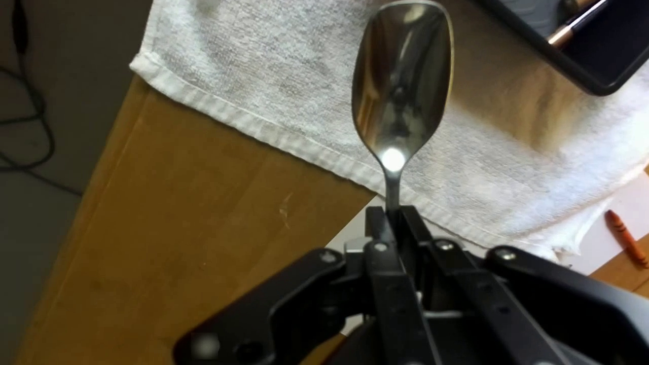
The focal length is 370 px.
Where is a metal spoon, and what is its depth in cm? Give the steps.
Position in the image: (404, 60)
Endpoints: (351, 103), (440, 119)
Size in the image = sqrt((440 - 351)^2 + (119 - 103)^2) = 90 px
Real size ≈ 3.9 cm
Depth = focal length * real size / size in the image = 370 * 3.9 / 90 = 16.0 cm
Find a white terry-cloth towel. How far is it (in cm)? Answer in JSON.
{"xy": [537, 146], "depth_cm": 27.7}
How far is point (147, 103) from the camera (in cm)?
24.3
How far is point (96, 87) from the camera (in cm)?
96.2
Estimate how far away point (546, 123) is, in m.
0.268
